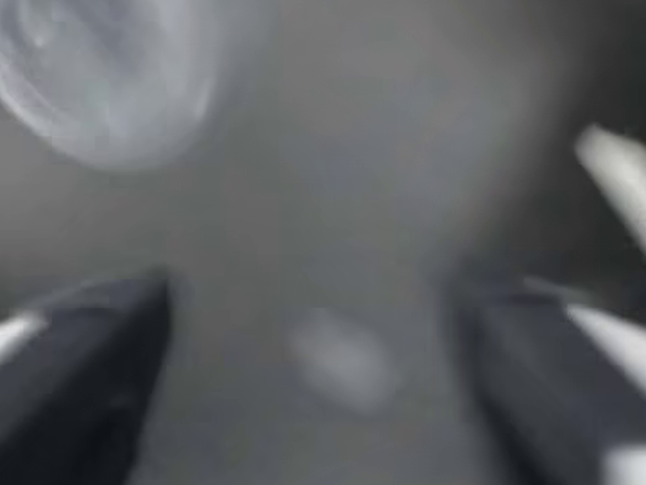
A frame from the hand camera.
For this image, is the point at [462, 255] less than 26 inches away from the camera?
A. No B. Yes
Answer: B
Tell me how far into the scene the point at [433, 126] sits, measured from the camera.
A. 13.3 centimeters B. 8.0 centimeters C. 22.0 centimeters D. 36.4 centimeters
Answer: D
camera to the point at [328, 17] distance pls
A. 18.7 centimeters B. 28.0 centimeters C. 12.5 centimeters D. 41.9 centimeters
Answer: D
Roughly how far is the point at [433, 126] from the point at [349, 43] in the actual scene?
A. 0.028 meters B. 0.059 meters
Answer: B
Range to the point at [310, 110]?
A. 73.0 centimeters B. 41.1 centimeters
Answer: B
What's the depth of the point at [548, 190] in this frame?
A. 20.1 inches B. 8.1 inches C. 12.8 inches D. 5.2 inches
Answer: C
